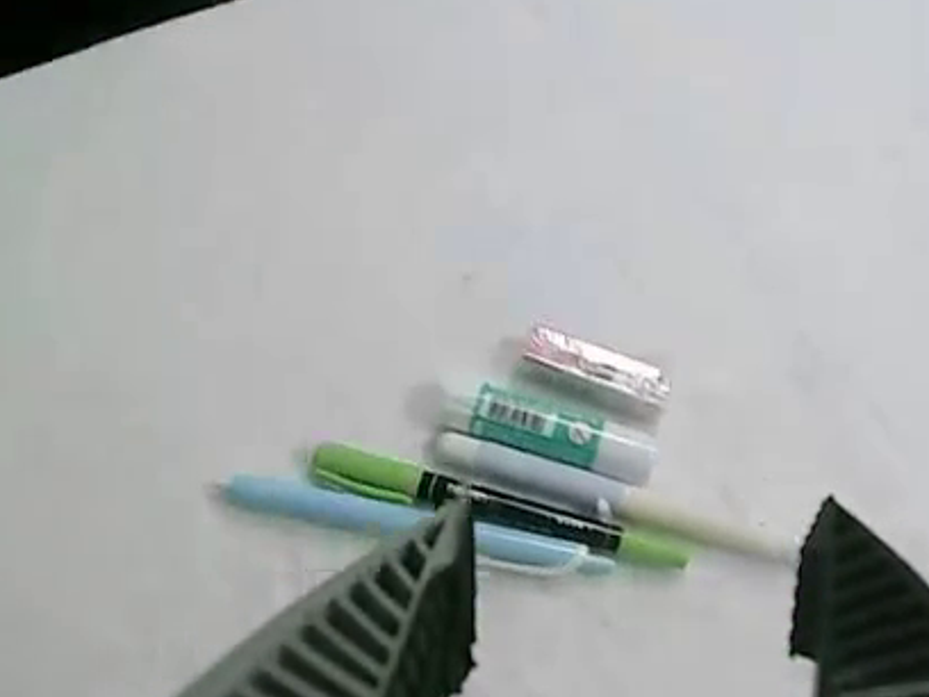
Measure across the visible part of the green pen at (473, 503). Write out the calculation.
Real size ≈ 14.4 cm
Edges: (312, 458), (687, 563)
Apparent size = √((687 - 312)² + (563 - 458)²) = 389 px
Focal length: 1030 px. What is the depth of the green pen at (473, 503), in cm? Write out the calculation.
Distance = focal length × real size / apparent size = 1030 × 14.4 / 389 = 38.1 cm
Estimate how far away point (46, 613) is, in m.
0.35
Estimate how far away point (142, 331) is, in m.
0.40
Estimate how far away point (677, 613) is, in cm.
37.4
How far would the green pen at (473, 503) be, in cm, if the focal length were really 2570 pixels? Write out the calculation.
Distance = focal length × real size / apparent size = 2570 × 14.4 / 389 = 95.1 cm
